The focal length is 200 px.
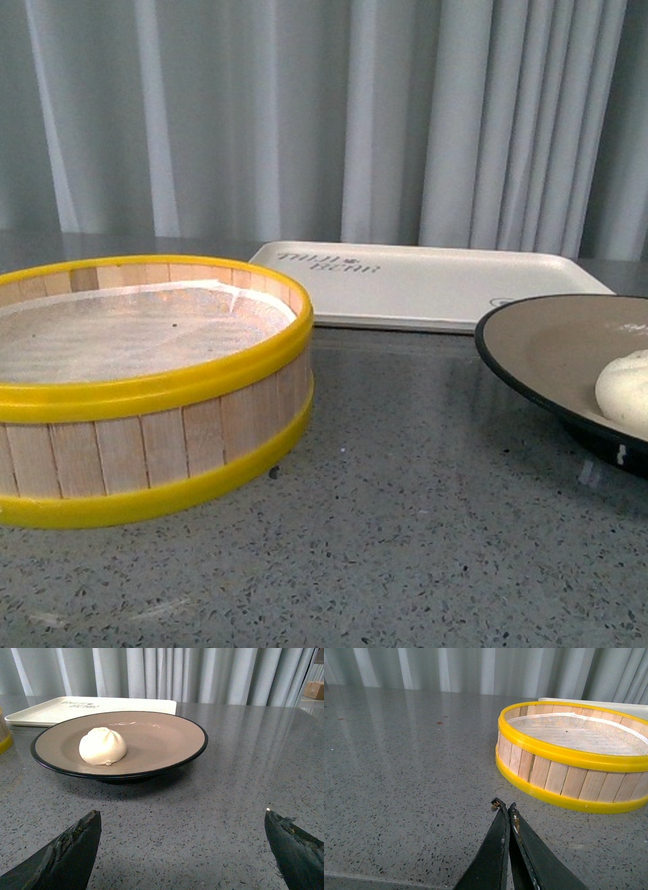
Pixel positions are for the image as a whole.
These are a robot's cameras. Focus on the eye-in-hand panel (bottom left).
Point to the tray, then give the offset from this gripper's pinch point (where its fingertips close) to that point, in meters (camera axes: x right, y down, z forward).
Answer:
(61, 710), offset (-0.292, -0.195, 0.464)

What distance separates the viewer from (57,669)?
692mm

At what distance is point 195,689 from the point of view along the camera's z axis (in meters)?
0.689

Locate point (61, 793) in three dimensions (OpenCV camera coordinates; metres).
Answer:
(-0.118, 0.026, 0.234)

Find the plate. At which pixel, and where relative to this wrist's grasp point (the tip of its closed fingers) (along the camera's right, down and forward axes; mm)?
(167, 738), offset (0, -72, 207)

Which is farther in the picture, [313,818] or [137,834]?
[313,818]

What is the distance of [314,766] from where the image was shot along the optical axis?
30.3 centimetres

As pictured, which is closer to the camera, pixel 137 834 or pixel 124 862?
pixel 124 862

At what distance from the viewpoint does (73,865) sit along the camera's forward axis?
0.076 m

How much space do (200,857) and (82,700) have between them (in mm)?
655

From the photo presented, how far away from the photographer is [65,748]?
0.839 ft

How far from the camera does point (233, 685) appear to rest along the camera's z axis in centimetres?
66.6

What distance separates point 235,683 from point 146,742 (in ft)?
1.651

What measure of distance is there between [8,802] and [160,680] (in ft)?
1.870

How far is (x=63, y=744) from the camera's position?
10.31 inches

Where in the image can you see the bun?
(102, 746)

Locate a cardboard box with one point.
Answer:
(314,689)

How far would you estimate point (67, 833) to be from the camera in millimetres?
79

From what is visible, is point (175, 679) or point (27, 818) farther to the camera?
point (175, 679)

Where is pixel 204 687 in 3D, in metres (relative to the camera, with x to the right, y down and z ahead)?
(0.142, -0.283, 0.671)

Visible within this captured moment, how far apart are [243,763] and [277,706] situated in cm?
46.8
